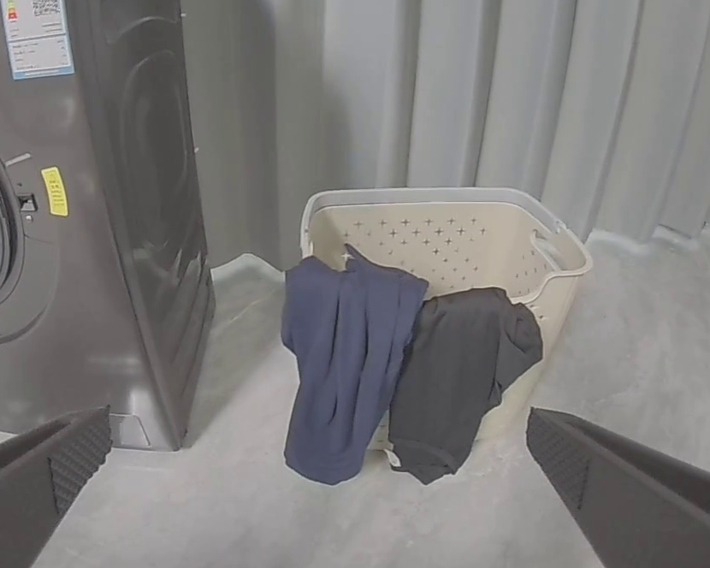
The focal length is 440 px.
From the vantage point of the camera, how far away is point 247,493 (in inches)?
25.64

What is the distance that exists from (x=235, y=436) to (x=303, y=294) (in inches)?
14.17

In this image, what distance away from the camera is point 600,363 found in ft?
2.92

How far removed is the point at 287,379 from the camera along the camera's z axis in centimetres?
84.3

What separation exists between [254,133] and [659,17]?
3.467 ft

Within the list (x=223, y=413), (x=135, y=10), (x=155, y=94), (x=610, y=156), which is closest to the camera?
(x=135, y=10)

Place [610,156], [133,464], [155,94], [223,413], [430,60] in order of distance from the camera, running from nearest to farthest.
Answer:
[155,94] < [133,464] < [223,413] < [430,60] < [610,156]

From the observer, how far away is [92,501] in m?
0.60

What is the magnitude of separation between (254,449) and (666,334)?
3.033 feet

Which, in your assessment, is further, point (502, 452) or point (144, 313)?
point (502, 452)

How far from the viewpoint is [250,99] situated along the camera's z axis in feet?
2.83

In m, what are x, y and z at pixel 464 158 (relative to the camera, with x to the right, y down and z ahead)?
(0.252, -0.277, 0.973)

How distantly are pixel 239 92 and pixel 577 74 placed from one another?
31.91 inches

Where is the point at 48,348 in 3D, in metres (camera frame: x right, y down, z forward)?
(-0.401, 0.102, 0.516)

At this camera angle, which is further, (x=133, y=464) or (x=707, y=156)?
(x=707, y=156)

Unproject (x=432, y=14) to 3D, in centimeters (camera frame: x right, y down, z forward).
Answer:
(17.6, -55.9, 82.2)

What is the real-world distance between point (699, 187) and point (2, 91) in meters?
1.65

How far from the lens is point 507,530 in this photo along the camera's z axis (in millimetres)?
620

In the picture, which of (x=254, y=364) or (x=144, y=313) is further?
(x=254, y=364)

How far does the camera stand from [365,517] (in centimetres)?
63.6

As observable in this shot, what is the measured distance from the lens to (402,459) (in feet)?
2.09

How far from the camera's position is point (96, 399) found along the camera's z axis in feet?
1.91

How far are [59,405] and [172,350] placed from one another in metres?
0.20
